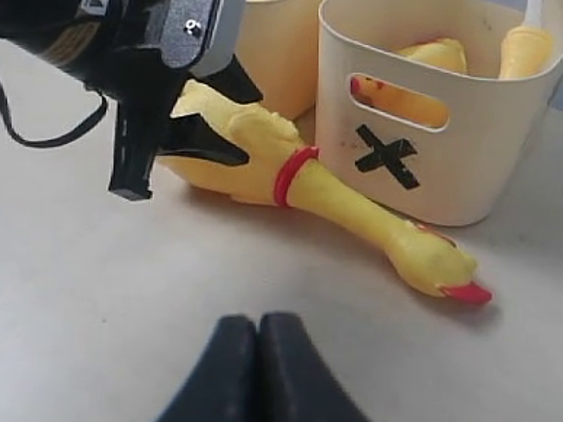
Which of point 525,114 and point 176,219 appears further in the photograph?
point 176,219

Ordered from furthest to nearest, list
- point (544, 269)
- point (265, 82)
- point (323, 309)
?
1. point (265, 82)
2. point (544, 269)
3. point (323, 309)

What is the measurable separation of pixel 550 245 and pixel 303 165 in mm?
209

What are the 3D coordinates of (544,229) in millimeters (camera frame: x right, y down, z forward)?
(212, 14, 589)

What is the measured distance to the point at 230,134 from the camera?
1.706 ft

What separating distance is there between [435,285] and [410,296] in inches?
1.43

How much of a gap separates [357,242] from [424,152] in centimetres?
8.7

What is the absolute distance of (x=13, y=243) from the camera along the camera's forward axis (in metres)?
0.543

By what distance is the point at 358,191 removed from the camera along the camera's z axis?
598 mm

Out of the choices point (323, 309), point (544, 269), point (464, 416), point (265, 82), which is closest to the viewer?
point (464, 416)

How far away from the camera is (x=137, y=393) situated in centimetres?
45.0

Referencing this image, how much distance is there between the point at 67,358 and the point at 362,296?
20.7 cm

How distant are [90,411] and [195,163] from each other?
0.190 m

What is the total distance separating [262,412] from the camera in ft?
0.321

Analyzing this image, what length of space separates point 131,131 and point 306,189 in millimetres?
173

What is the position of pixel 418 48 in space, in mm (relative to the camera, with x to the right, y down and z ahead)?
(126, -150, 660)

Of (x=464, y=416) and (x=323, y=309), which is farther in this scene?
(x=323, y=309)

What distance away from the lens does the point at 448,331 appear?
502 millimetres

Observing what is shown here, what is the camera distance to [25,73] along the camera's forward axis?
73.2cm

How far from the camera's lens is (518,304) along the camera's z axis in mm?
524

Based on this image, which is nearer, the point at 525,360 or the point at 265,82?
the point at 525,360

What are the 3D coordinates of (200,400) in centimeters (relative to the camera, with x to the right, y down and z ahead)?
(-1.0, 2.3, 8.9)

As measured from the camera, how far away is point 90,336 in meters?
0.481
